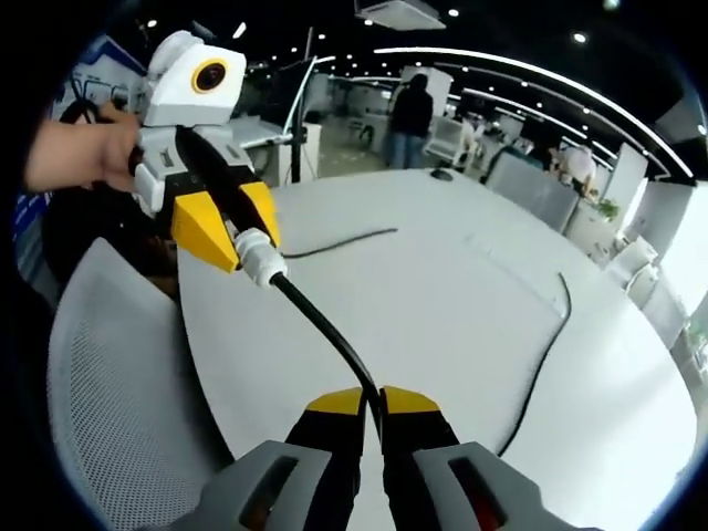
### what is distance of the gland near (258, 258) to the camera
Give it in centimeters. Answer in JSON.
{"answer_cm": 10.1}

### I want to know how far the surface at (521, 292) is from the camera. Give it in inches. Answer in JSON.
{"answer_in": 15.9}

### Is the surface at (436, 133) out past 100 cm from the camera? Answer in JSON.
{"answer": true}

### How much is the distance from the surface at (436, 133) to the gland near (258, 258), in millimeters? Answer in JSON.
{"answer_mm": 3129}

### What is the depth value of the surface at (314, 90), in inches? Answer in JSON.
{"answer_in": 148.1}

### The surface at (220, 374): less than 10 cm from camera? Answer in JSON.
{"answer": false}

